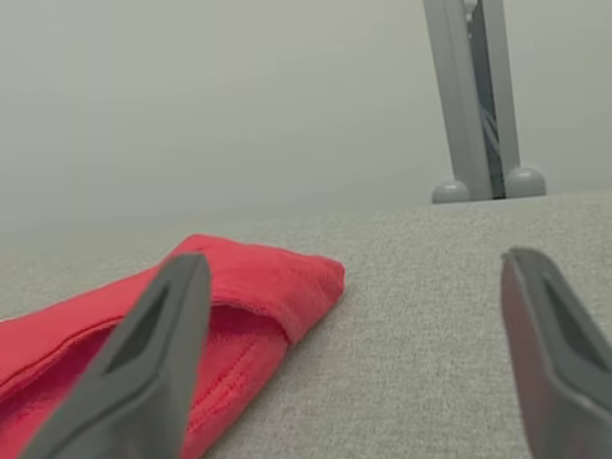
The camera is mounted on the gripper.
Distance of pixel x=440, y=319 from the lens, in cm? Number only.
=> 31.5
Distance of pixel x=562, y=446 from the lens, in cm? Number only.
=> 8.0
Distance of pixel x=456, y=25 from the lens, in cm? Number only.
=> 63.5
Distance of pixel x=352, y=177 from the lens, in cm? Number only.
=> 74.1
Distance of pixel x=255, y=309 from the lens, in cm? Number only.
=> 28.4
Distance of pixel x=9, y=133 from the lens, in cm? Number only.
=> 81.2
